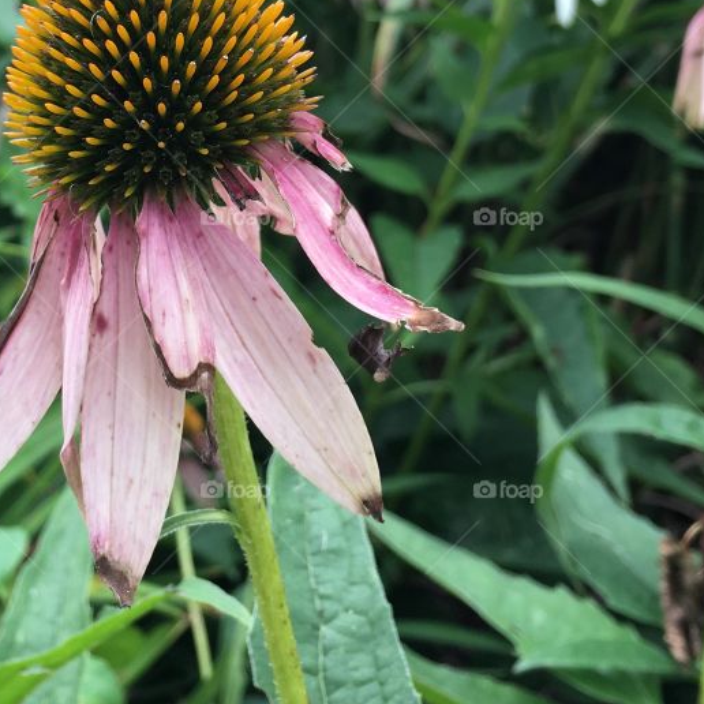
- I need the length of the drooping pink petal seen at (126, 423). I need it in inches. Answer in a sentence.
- My estimate is 2.1 inches.
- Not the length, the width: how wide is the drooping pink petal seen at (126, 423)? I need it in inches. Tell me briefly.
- 0.5 inches, roughly.
